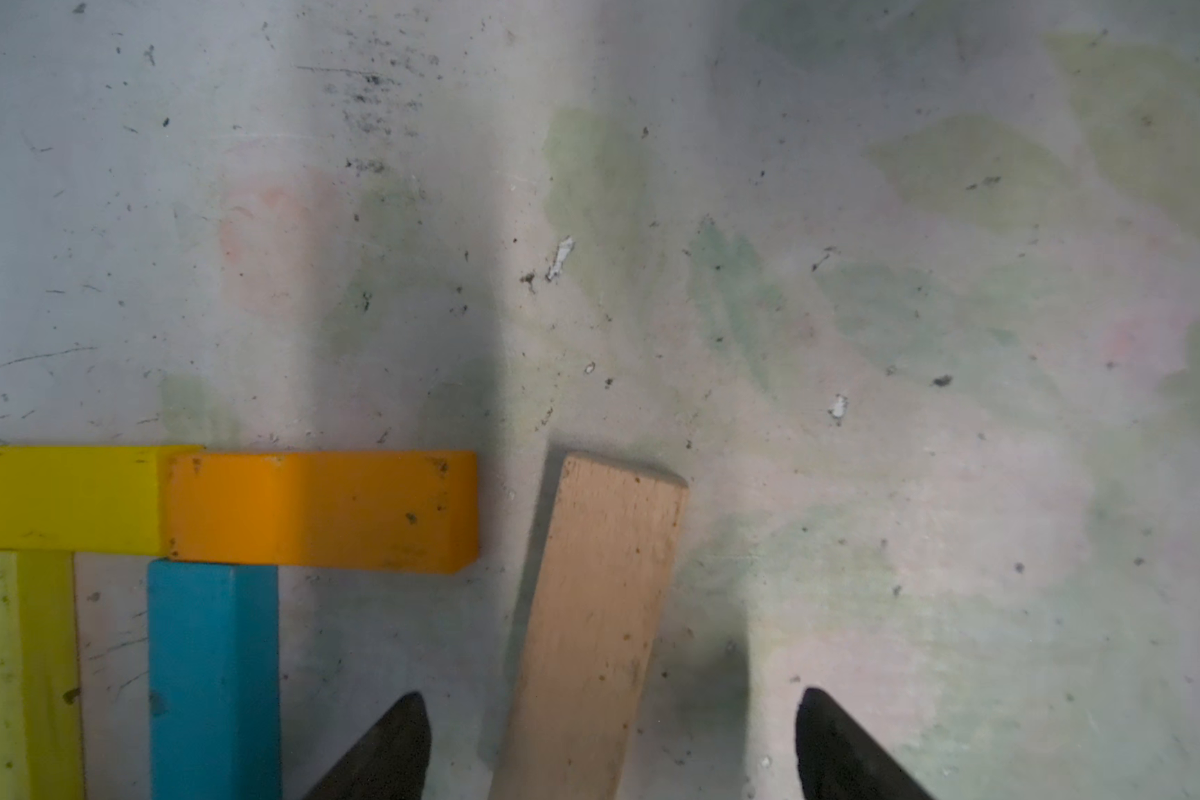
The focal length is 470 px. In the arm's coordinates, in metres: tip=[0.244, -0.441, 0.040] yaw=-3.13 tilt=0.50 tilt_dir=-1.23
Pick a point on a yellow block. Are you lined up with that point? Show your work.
Yellow block: at (84, 477)
Spot straight below the gripper: (621, 666)
Error right in the image ≈ -0.154 m
Error up in the image ≈ 0.041 m
Image right, in the arm's axes = (cos(yaw), sin(yaw)) = (cos(-3.13), sin(-3.13)) = (-1.000, -0.012)
Image up, in the arm's axes = (-sin(yaw), cos(yaw)) = (0.012, -1.000)
Move = error right × image right + error up × image up = -0.154 × (-1.000, -0.012) + 0.041 × (0.012, -1.000) = (0.154, -0.039) m
Target = tip + move = (0.244, -0.441) + (0.154, -0.039) = (0.398, -0.480) m
Length of the move = √(0.154² + (-0.039)²) = 0.159 m
Lined up (within 0.02 m)? 0.159 ≥ 0.02, so no
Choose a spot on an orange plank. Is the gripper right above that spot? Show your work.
Orange plank: at (384, 512)
Spot straight below the gripper: (621, 666)
Error right in the image ≈ -0.060 m
Error up in the image ≈ 0.033 m
Image right, in the arm's axes = (cos(yaw), sin(yaw)) = (cos(-3.13), sin(-3.13)) = (-1.000, -0.012)
Image up, in the arm's axes = (-sin(yaw), cos(yaw)) = (0.012, -1.000)
Move = error right × image right + error up × image up = -0.060 × (-1.000, -0.012) + 0.033 × (0.012, -1.000) = (0.060, -0.032) m
Target = tip + move = (0.244, -0.441) + (0.060, -0.032) = (0.304, -0.473) m
Length of the move = √(0.060² + (-0.032)²) = 0.068 m
Lined up (within 0.02 m)? 0.068 ≥ 0.02, so no
